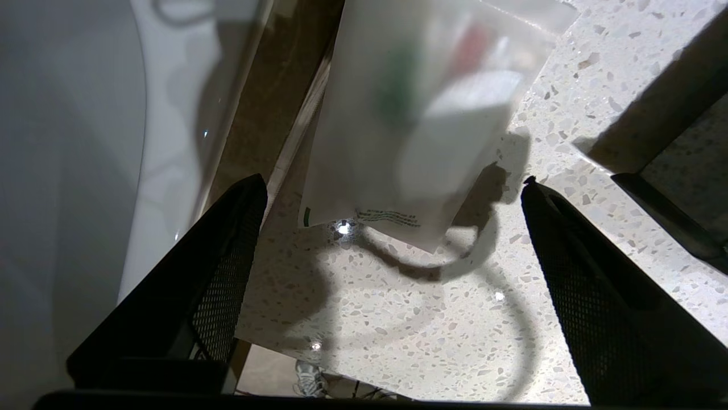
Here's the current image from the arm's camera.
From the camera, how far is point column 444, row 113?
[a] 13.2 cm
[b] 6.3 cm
[a]
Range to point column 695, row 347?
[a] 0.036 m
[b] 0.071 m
[b]
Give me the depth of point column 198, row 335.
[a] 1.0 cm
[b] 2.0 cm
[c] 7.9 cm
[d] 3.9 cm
[c]
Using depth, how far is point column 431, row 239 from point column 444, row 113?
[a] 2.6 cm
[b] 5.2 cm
[b]
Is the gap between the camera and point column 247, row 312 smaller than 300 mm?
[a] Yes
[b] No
[a]
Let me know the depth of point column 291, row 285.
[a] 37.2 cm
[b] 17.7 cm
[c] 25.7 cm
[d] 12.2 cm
[b]
